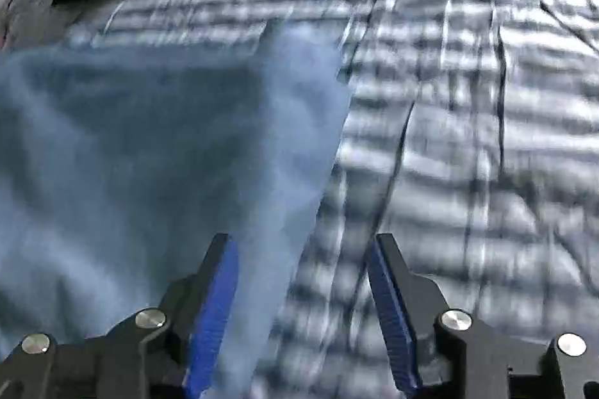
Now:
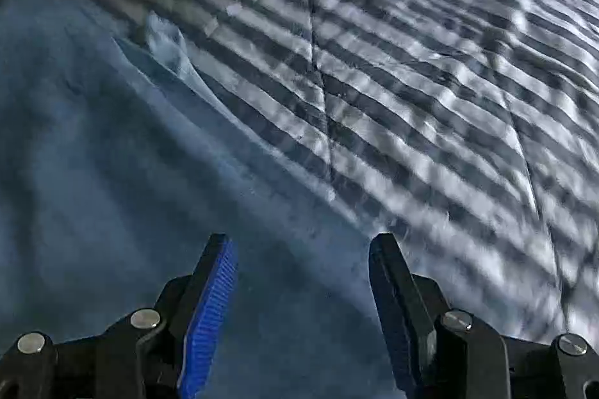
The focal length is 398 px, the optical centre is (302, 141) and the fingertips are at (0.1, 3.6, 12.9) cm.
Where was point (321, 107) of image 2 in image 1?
[179, 20]
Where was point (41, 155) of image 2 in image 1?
[26, 128]
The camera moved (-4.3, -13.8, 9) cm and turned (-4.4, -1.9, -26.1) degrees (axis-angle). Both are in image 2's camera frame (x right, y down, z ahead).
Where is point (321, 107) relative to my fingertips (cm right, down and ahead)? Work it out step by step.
Same point in image 1: (179, 20)
Lens distortion: too large to triangulate
Estimated depth ≈ 20.8 cm
Right of the camera = (x - centre x) × depth / focal length = (321 - 302) × 20.8 / 398 = 1.0 cm
Down from the camera = (y - centre y) × depth / focal length = (107 - 141) × 20.8 / 398 = -1.8 cm
Offset = (right, down, depth) - fingertips = (1.0, -1.8, 20.8) - (0.1, 3.6, 12.9) = (0.9, -5.4, 7.9) cm
Would the fingertips close on that exact spot? no
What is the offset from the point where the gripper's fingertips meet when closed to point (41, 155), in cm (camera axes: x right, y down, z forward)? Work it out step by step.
Same point in image 1: (26, 128)
Lens distortion: too large to triangulate
Estimated depth ≈ 18.6 cm
Right of the camera ≈ -14.5 cm
Down from the camera ≈ 0.8 cm
Offset = (right, down, depth) - fingertips = (-14.5, 0.8, 18.6) - (0.1, 3.6, 12.9) = (-14.6, -2.8, 5.7) cm
Would the fingertips close on that exact spot? no
